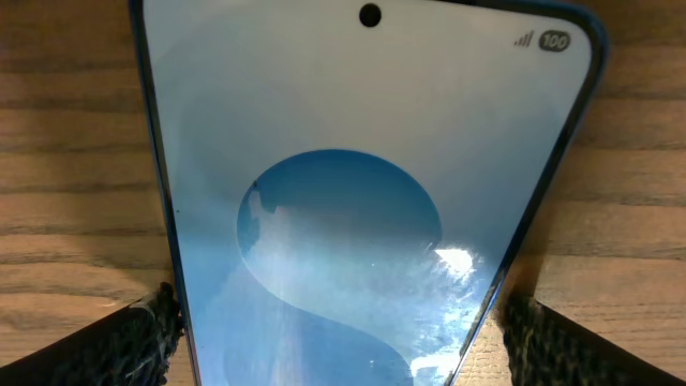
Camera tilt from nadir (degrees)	30
